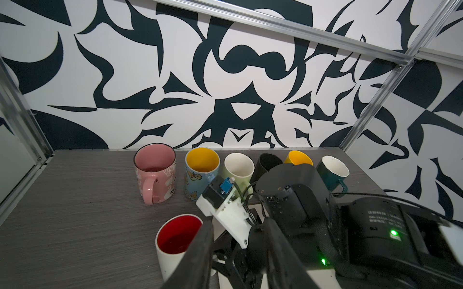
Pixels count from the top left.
which direction does the black mug at pixel (269,160) need to be dragged to reach the pink mug at pixel (155,158), right or left?
left

Would a 10 cm advance along the gripper axis move the fingertips beyond the level of the pink mug at pixel (155,158)?
No

fingertips short of the black mug at pixel (269,160) after moving the gripper 20 cm forward?
Yes

